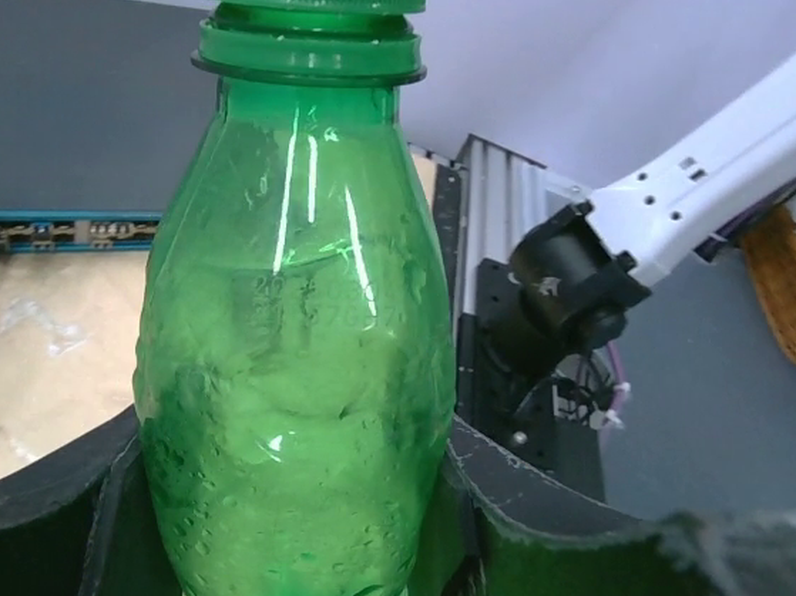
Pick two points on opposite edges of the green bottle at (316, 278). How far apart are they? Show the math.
Real size ≈ 4.3 cm
Edges: (148, 278), (443, 278)
Size in the image = 443 - 148 = 295 px
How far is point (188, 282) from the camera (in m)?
0.08
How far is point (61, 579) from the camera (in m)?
0.07
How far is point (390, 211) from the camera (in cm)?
8.3
